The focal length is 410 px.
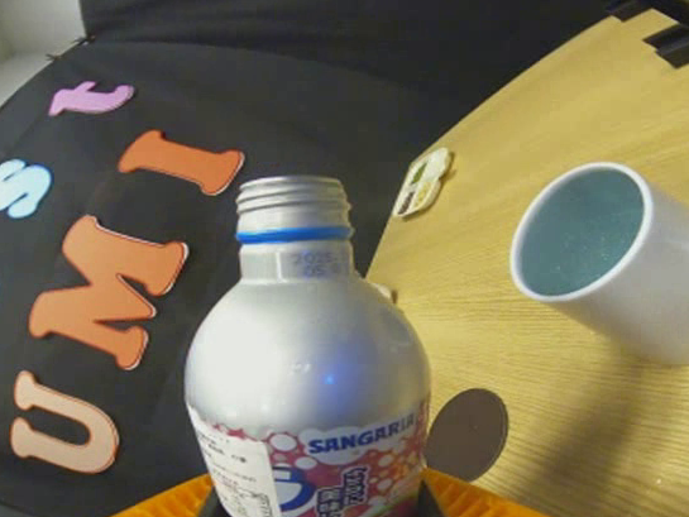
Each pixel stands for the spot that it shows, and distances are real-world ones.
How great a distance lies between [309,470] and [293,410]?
0.061ft

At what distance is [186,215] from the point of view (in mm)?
751

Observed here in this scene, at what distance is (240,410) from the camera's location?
8.0 centimetres

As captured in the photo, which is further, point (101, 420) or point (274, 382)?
point (101, 420)

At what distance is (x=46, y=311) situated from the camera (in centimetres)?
67.0

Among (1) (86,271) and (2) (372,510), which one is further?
(1) (86,271)

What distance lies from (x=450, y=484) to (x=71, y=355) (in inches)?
31.79

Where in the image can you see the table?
(663,454)

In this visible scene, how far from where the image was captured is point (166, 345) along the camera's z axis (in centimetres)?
70.4

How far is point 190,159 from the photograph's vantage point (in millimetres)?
768

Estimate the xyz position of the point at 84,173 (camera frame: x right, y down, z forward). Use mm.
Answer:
(-529, -230, 732)

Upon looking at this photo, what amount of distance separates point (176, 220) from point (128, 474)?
0.601 metres

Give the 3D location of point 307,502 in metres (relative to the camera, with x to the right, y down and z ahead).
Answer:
(-0.008, 0.065, 0.081)

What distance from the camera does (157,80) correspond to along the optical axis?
31.33 inches

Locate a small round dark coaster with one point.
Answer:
(467,432)

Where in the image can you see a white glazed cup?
[632,271]

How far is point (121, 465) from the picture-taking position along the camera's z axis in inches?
25.41

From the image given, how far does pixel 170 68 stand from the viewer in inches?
31.72

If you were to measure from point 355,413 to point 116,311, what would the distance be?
758 mm
